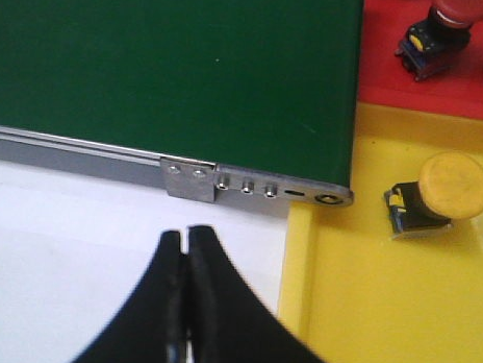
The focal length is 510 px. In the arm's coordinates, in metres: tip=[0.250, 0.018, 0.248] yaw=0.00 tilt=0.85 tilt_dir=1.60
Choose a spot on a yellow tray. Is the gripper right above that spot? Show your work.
Yellow tray: pixel (418, 313)
Where the gripper would land: (207, 356)
Error right in the picture ~ 0.135 m
Error up in the picture ~ 0.023 m
Picture right, in the arm's axes = (cos(yaw), sin(yaw)) = (cos(0.00), sin(0.00)) = (1.000, 0.000)
Picture up, in the arm's axes = (-sin(yaw), cos(yaw)) = (0.000, 1.000)
Move = error right * picture right + error up * picture up = 0.135 * (1.000, 0.000) + 0.023 * (0.000, 1.000) = (0.135, 0.023) m
Goal = tip + move = (0.250, 0.018) + (0.135, 0.023) = (0.385, 0.041) m
Length of the move = sqrt(0.135**2 + 0.023**2) = 0.137 m
Lined up (within 0.02 m)? 0.137 >= 0.02, so no
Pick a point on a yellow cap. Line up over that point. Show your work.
Yellow cap: pixel (453, 183)
Where the gripper would land: (207, 356)
Error right in the picture ~ 0.138 m
Error up in the picture ~ 0.079 m
Picture right, in the arm's axes = (cos(yaw), sin(yaw)) = (cos(0.00), sin(0.00)) = (1.000, 0.000)
Picture up, in the arm's axes = (-sin(yaw), cos(yaw)) = (0.000, 1.000)
Move = error right * picture right + error up * picture up = 0.138 * (1.000, 0.000) + 0.079 * (0.000, 1.000) = (0.138, 0.079) m
Goal = tip + move = (0.250, 0.018) + (0.138, 0.079) = (0.388, 0.097) m
Length of the move = sqrt(0.138**2 + 0.079**2) = 0.159 m
Lined up to begin with (within 0.02 m)? 0.159 >= 0.02, so no
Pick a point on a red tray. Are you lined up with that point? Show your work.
Red tray: pixel (460, 93)
Where the gripper would land: (207, 356)
Error right in the picture ~ 0.195 m
Error up in the picture ~ 0.176 m
Picture right, in the arm's axes = (cos(yaw), sin(yaw)) = (cos(0.00), sin(0.00)) = (1.000, 0.000)
Picture up, in the arm's axes = (-sin(yaw), cos(yaw)) = (0.000, 1.000)
Move = error right * picture right + error up * picture up = 0.195 * (1.000, 0.000) + 0.176 * (0.000, 1.000) = (0.195, 0.176) m
Goal = tip + move = (0.250, 0.018) + (0.195, 0.176) = (0.445, 0.194) m
Length of the move = sqrt(0.195**2 + 0.176**2) = 0.263 m
Lined up (within 0.02 m)? 0.263 >= 0.02, so no
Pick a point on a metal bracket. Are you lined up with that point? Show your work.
Metal bracket: pixel (187, 177)
Where the gripper would land: (207, 356)
Error right in the picture ~ -0.008 m
Error up in the picture ~ 0.098 m
Picture right, in the arm's axes = (cos(yaw), sin(yaw)) = (cos(0.00), sin(0.00)) = (1.000, 0.000)
Picture up, in the arm's axes = (-sin(yaw), cos(yaw)) = (0.000, 1.000)
Move = error right * picture right + error up * picture up = -0.008 * (1.000, 0.000) + 0.098 * (0.000, 1.000) = (-0.008, 0.098) m
Goal = tip + move = (0.250, 0.018) + (-0.008, 0.098) = (0.242, 0.116) m
Length of the move = sqrt((-0.008)**2 + 0.098**2) = 0.098 m
Lined up (within 0.02 m)? 0.098 >= 0.02, so no
